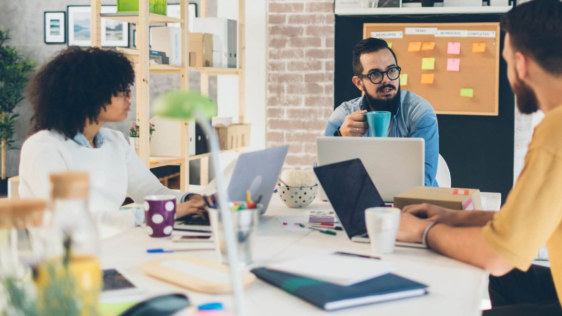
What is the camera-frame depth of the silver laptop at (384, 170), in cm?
202.3
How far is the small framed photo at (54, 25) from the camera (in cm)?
655.1
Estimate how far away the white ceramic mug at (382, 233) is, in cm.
142.9
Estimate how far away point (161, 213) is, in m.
1.578
